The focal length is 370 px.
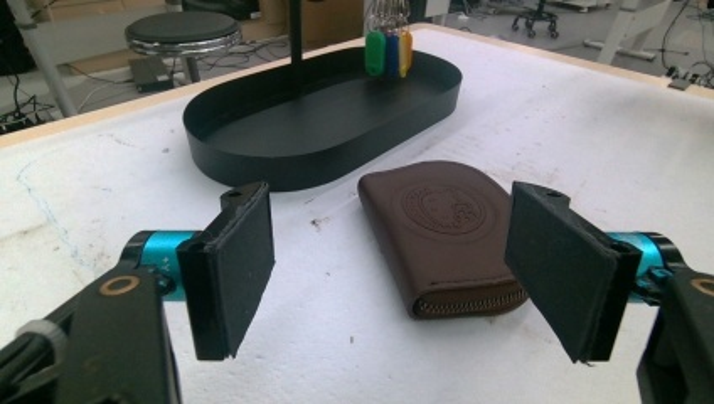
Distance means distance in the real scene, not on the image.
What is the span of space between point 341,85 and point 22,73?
2251 millimetres

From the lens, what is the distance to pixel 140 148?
0.304 meters

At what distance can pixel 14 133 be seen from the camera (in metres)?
0.319

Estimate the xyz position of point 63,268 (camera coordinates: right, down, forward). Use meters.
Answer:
(-0.166, 0.037, 0.204)

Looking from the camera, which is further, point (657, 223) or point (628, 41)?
point (628, 41)

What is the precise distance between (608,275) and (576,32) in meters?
3.857

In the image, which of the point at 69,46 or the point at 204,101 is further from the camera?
the point at 69,46

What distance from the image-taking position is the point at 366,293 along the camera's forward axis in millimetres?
199

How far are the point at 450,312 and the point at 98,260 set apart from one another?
0.199 m

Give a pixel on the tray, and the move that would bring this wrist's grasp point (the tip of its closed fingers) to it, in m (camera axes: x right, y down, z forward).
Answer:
(253, 159), offset (-0.080, -0.036, 0.133)

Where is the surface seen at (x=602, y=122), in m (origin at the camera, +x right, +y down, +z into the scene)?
(0.255, -0.084, 0.379)

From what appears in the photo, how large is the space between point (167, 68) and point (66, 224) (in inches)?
82.95

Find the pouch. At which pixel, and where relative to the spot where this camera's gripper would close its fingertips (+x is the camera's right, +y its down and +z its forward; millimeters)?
[447, 234], offset (39, 10, 85)

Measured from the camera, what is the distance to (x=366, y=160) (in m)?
0.295

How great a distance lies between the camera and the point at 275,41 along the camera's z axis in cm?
261.7

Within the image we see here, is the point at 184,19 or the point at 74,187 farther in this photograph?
the point at 184,19

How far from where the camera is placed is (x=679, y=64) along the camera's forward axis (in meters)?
2.437

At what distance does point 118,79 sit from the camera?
199.1cm

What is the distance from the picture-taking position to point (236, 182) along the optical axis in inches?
10.30
